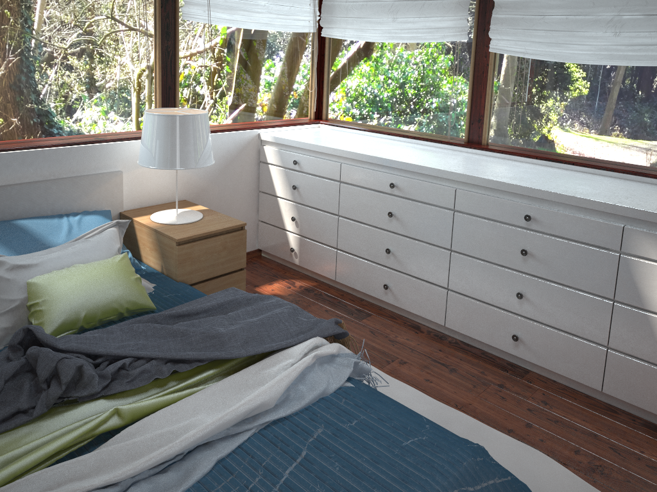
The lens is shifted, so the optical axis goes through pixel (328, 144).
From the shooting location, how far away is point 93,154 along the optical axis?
3014 mm

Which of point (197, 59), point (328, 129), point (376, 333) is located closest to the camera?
point (376, 333)

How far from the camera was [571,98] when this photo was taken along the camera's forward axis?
3.07 metres

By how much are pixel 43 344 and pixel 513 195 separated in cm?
200

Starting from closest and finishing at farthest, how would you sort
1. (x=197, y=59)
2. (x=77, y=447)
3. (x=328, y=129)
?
1. (x=77, y=447)
2. (x=197, y=59)
3. (x=328, y=129)

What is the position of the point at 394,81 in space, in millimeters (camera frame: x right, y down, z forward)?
(461, -442, 3887)

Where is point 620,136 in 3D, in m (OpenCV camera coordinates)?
(1.52, -0.04, 2.92)

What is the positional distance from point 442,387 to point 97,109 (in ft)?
7.54

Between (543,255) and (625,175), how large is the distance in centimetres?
69

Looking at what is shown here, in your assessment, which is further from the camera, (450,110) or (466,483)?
(450,110)

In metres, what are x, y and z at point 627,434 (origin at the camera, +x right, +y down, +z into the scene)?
(1.19, 1.15, 2.22)

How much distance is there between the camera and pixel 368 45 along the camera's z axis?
4.02m

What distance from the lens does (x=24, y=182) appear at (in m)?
2.77

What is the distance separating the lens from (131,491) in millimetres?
1388

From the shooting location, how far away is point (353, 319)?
3082 mm

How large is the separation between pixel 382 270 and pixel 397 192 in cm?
48

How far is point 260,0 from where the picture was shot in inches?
150

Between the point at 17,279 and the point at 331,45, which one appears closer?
the point at 17,279

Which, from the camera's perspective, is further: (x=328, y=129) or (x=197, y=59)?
(x=328, y=129)

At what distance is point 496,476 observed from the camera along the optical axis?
5.30 ft

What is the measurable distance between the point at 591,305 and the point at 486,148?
3.86 ft

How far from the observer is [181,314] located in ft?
6.95

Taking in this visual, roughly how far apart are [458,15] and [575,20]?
700 millimetres
